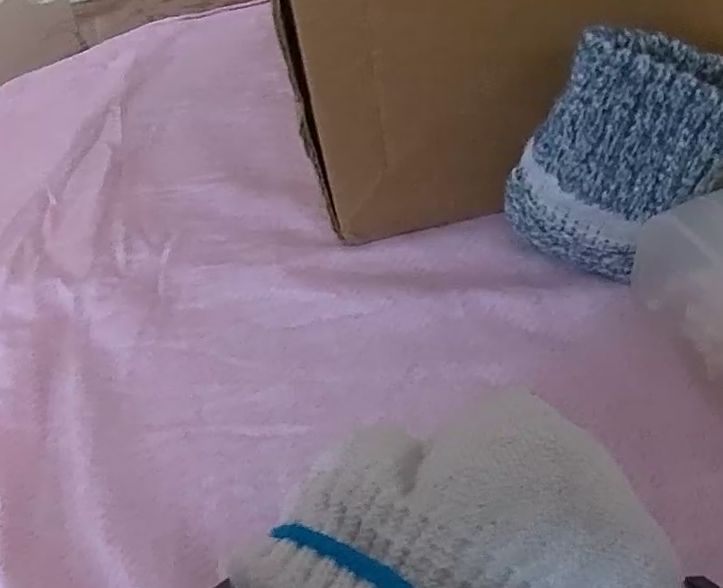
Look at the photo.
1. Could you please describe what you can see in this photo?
A brown cardboard box stands on a pink cloth, with a speckled blue and white knitted item beside it. A pale, see-through object is partly in view at the right. At the bottom is a white knitted item with a bright blue stripe.
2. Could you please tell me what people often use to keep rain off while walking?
An umbrella
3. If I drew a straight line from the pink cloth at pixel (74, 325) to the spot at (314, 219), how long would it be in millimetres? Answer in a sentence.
The pink cloth at pixel (74, 325) and the spot at (314, 219) sit about 95 millimeters from each other.
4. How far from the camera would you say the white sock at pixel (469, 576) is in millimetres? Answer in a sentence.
In camera coordinates, the white sock at pixel (469, 576) has a depth of 111 millimeters.
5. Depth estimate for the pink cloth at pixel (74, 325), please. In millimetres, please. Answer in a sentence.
The camera's distance to the pink cloth at pixel (74, 325) comes out to 229 millimeters.
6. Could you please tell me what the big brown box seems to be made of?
It seems to be made of cardboard.
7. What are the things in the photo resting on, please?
A wrinkled pink cloth
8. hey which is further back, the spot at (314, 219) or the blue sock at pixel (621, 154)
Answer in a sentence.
Of the spot at (314, 219) and the blue sock at pixel (621, 154), the more distant from the viewpoint is the spot at (314, 219).
